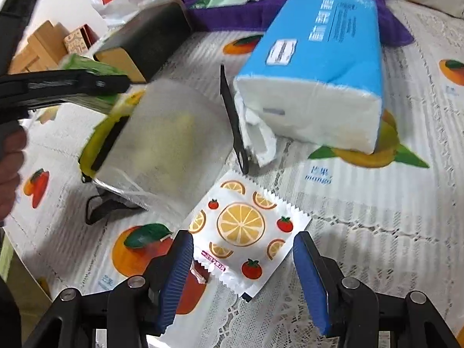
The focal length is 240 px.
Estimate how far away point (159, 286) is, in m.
0.072
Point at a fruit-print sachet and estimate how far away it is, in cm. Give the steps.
Pixel: (243, 229)
Edges: (211, 273), (269, 191)
Span in pixels = √((269 - 211)² + (273 - 191)²) = 100 px
True span ≈ 6.3 cm
Depth = focal length × true span / span in pixels = 240 × 6.3 / 100 = 15.1 cm
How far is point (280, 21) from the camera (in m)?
0.157
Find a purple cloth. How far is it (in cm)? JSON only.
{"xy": [252, 15], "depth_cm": 24.6}
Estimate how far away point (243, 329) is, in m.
0.115
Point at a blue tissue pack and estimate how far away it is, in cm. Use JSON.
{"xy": [312, 78], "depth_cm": 11.9}
